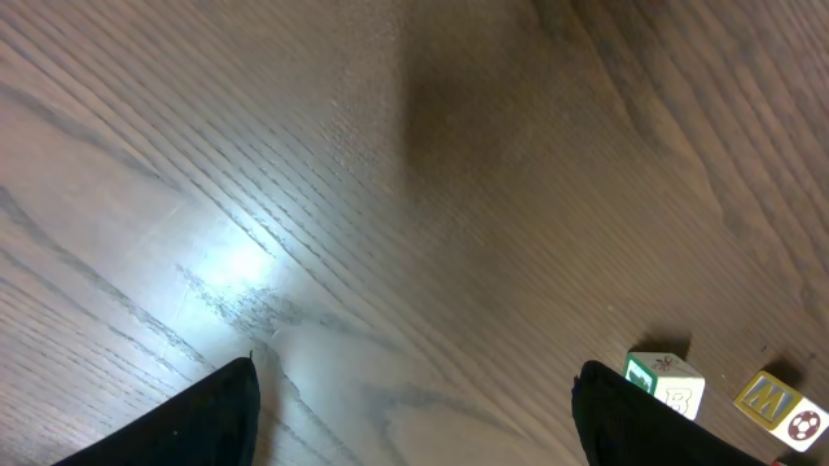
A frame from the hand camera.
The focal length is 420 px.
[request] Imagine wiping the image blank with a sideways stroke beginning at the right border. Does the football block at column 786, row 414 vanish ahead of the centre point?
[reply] yes
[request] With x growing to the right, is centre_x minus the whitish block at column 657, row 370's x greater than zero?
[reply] no
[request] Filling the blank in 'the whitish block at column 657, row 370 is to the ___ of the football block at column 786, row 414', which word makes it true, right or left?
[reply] left
